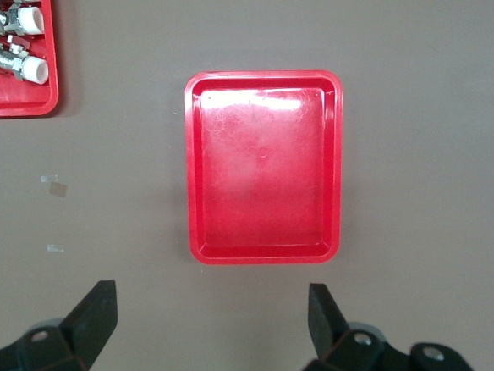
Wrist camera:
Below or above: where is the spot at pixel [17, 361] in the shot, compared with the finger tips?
In the shot, the spot at pixel [17, 361] is below the finger tips.
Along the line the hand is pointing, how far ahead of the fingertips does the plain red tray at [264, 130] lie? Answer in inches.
16.7 in more.
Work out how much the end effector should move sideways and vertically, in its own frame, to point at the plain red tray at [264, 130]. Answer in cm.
Shift 6.2 cm to the right and 8.1 cm up.
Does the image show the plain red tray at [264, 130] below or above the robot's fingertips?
In the image, the plain red tray at [264, 130] is above the robot's fingertips.
